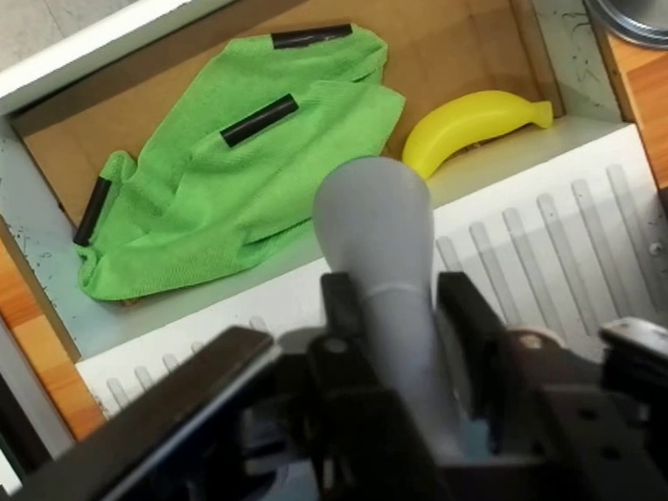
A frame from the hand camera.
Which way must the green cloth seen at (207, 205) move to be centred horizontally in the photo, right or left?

right

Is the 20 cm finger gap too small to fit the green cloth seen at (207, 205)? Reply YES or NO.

NO

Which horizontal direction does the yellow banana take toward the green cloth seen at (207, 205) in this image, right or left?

left

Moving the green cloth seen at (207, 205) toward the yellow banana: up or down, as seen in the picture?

up

